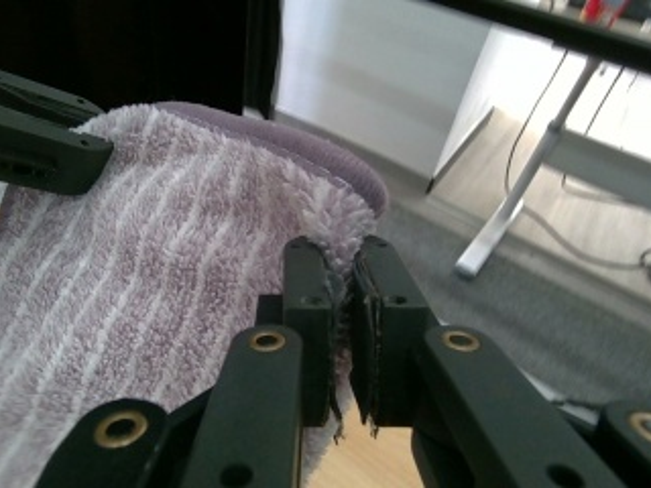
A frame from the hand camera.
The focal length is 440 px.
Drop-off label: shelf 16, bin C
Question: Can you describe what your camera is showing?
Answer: A black gripper pinches the edge of a pale purple striped towel, another dark gripper-like part is at the left, and a grey floor, a metal leg and some cables are in the background.

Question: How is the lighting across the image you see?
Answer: The lighting is uneven, with a very bright area at the upper right and a very dark area at the upper left.

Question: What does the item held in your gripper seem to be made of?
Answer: It seems to be made of a soft, fluffy fabric, like terry or microfiber.

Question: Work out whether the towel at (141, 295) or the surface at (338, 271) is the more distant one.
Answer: towel at (141, 295)

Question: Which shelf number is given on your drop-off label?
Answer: The label gives shelf 16.

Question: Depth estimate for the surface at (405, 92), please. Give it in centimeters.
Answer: 152

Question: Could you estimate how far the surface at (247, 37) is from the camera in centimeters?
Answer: 124

